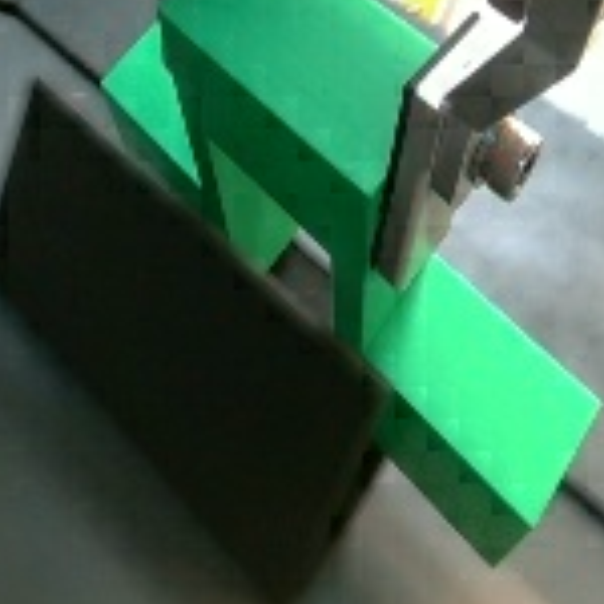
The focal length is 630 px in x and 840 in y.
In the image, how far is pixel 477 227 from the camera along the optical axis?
0.407 metres

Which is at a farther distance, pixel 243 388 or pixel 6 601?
pixel 243 388

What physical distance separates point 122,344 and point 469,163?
0.098 metres

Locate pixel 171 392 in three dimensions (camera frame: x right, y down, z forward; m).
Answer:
(-0.034, 0.017, 0.160)

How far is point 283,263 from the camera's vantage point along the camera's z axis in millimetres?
231

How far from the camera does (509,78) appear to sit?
3.87 inches

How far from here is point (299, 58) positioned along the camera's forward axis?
0.437 ft

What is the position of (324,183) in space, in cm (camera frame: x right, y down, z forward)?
(0.4, -1.8, 12.9)

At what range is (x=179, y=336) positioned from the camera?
0.158m

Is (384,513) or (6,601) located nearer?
(6,601)

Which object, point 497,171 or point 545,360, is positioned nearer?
point 497,171

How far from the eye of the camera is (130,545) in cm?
14.0

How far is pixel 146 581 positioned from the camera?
0.135 m

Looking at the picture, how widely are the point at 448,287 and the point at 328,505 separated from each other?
5.8 centimetres

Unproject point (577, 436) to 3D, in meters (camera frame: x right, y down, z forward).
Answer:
(0.067, 0.025, 0.160)

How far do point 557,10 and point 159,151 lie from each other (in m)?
0.138

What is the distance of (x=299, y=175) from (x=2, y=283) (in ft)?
0.337

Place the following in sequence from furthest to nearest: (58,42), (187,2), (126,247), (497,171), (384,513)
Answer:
(58,42) > (384,513) > (126,247) > (187,2) > (497,171)

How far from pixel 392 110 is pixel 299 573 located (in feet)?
0.269

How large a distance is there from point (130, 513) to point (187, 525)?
0.015 m

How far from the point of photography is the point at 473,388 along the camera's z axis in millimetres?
166

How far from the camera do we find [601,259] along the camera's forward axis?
15.80 inches

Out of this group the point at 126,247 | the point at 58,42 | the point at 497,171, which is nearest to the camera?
the point at 497,171
